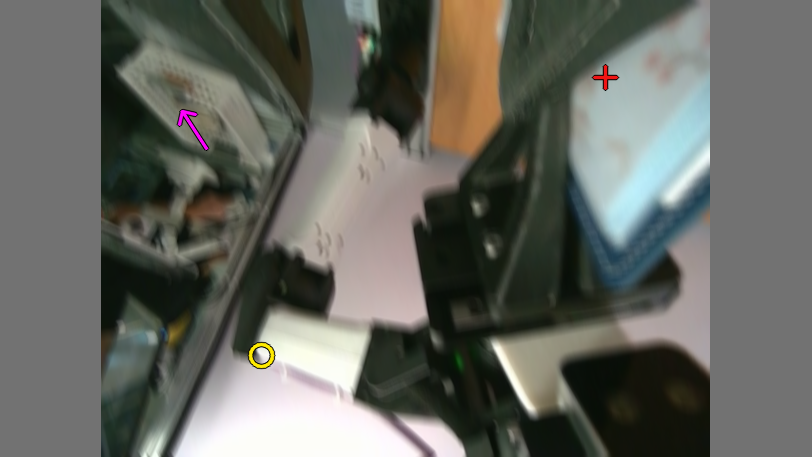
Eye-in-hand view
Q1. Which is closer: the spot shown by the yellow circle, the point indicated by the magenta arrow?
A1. spot shown by the yellow circle

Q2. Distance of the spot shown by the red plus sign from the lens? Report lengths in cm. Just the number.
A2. 8.3

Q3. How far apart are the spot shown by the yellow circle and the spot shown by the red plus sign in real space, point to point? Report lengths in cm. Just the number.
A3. 38.7

